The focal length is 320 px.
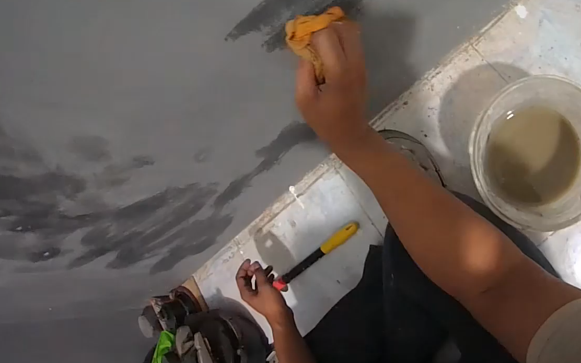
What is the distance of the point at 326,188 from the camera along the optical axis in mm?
721

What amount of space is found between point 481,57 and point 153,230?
0.753 m

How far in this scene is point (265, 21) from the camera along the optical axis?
11.99 inches

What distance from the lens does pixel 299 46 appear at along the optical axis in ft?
1.038

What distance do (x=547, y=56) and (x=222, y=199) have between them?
27.84 inches

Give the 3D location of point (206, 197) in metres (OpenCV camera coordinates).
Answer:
(-0.163, 0.033, 0.608)

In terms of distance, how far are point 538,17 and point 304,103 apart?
1.665 ft

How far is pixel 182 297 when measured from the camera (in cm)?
108.4

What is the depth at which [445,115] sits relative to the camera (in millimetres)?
558

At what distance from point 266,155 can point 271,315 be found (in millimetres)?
315

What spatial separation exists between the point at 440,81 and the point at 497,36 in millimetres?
153

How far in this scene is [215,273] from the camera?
990 mm

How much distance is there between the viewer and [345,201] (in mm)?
697

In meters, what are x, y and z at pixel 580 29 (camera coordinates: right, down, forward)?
(0.535, -0.269, 0.361)

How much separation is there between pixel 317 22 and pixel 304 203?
1.640 ft

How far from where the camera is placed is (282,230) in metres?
0.800

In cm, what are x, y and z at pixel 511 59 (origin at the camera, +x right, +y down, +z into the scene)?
(41.0, -22.3, 46.5)

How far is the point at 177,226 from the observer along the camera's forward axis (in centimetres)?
67.9
